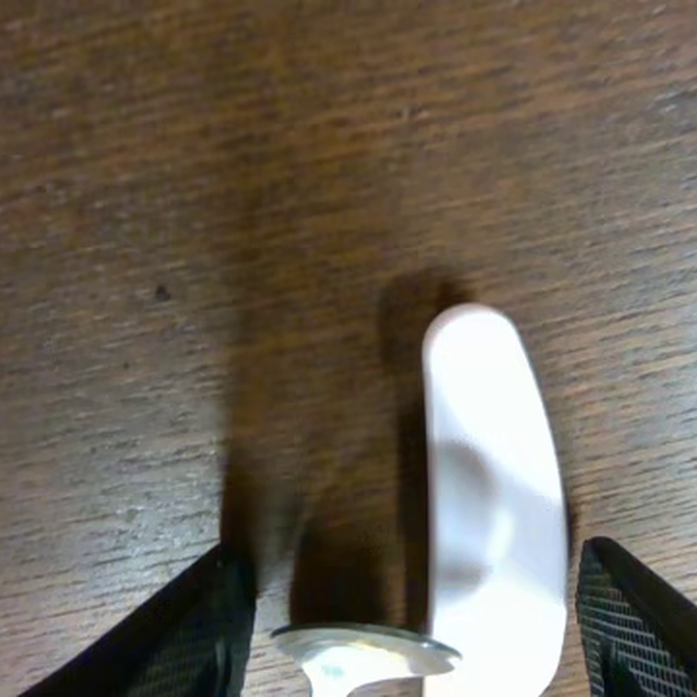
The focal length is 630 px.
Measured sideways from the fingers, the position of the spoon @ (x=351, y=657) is 0.9 cm to the left.
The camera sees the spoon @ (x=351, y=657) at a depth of 9.7 cm.
